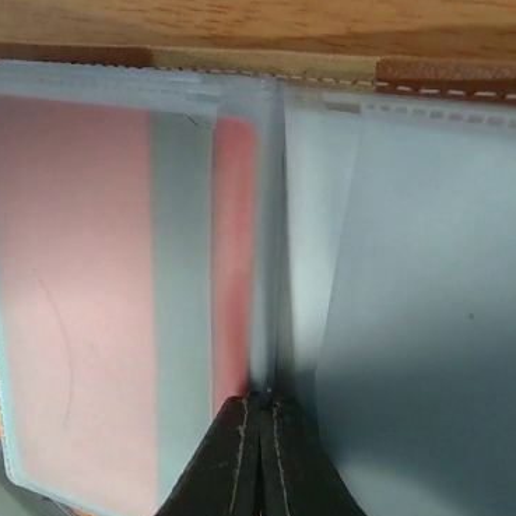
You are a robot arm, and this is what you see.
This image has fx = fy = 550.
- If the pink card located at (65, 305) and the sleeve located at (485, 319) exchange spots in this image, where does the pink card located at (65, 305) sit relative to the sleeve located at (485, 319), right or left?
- right
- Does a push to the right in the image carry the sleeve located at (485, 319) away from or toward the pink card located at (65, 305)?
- away from
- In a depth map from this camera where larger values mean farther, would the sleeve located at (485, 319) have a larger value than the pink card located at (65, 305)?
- no
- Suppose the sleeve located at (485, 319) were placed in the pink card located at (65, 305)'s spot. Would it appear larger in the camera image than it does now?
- no
